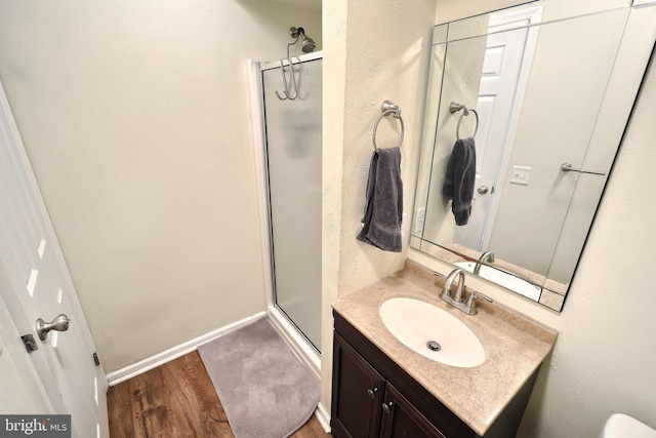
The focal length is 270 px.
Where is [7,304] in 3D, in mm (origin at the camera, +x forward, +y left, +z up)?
(636, 751, -200)

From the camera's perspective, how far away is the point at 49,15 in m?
1.08

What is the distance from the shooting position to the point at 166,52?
1.33m

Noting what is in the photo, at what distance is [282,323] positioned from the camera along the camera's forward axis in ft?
6.52

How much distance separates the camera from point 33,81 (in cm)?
110

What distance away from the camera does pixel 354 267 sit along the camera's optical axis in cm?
117

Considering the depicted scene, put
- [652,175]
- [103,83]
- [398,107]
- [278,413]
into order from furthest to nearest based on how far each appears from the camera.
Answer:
1. [278,413]
2. [103,83]
3. [398,107]
4. [652,175]

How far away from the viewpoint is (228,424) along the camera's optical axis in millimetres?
1445

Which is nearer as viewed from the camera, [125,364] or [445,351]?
[445,351]

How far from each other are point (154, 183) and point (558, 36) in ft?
5.87

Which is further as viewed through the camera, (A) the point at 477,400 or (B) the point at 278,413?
(B) the point at 278,413

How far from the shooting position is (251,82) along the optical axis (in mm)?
1581

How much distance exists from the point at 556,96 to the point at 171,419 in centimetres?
224

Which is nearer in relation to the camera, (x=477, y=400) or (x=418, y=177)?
(x=477, y=400)

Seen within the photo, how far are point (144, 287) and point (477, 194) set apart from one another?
72.1 inches

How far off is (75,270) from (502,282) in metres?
1.98

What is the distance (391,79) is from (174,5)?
1136mm

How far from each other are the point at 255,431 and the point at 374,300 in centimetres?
98

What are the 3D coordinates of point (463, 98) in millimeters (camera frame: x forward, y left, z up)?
(1074, -538, 475)

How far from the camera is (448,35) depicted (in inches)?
40.8

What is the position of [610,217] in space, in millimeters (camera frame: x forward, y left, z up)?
(778, -810, 3)

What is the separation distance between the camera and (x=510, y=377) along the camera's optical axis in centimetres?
82

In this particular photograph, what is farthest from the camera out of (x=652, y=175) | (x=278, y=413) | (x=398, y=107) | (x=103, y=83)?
(x=278, y=413)
